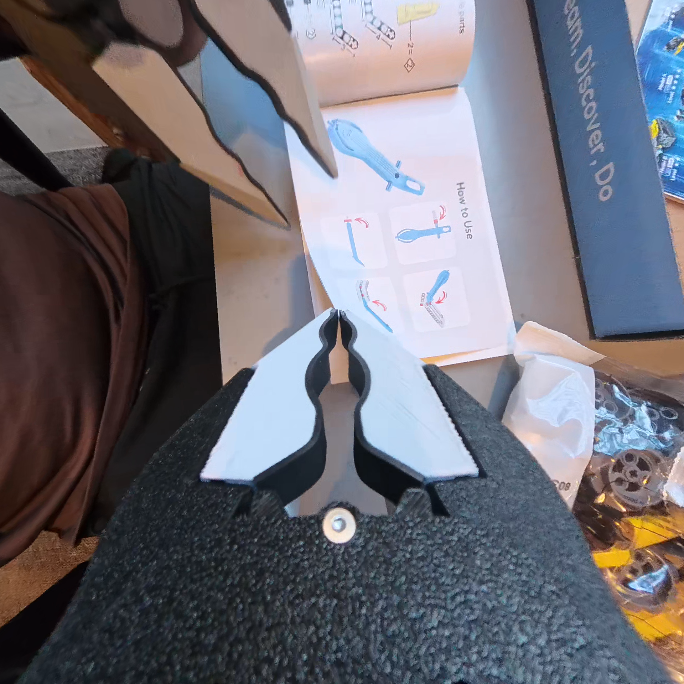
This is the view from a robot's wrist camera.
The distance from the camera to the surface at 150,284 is 0.29 m.
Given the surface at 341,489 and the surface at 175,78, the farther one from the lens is the surface at 341,489.
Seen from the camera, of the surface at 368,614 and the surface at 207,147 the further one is the surface at 207,147.
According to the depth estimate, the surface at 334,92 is 0.19 m from the camera.
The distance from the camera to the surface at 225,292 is 0.20 m.
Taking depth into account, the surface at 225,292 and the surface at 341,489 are 0.16 m apart.
